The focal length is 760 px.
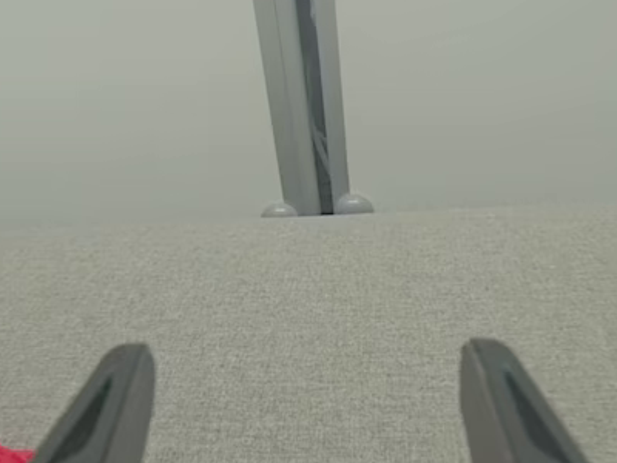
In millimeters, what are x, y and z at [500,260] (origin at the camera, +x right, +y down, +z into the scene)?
(93, 14, 378)

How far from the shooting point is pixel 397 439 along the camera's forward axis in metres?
0.263

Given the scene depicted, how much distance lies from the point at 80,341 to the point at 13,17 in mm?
473

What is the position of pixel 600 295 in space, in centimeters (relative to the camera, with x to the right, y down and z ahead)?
(12.9, 2.9, 34.0)

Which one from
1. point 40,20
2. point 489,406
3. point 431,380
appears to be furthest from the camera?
point 40,20

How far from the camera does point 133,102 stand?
2.410 feet

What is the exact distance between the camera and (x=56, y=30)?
71.0 cm

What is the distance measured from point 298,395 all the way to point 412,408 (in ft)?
0.144

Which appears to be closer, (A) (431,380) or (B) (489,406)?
(B) (489,406)

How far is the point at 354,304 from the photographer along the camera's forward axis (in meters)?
0.349

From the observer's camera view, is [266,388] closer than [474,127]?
Yes

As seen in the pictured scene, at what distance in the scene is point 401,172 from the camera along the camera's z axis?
749 mm

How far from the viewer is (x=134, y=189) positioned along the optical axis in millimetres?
778

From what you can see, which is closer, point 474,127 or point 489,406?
point 489,406

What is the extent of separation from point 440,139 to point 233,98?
0.197m

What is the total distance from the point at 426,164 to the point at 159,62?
0.267 meters

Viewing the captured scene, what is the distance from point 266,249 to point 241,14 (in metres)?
0.340

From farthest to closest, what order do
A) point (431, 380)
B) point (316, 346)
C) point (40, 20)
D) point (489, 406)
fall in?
point (40, 20) > point (316, 346) > point (431, 380) > point (489, 406)

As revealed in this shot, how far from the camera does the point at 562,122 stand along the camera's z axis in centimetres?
70.6

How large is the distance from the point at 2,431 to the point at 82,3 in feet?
1.647

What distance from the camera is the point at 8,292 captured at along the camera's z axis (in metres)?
0.396

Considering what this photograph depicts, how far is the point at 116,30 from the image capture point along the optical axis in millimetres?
705

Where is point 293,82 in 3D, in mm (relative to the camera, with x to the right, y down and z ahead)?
(-15, -136, 718)
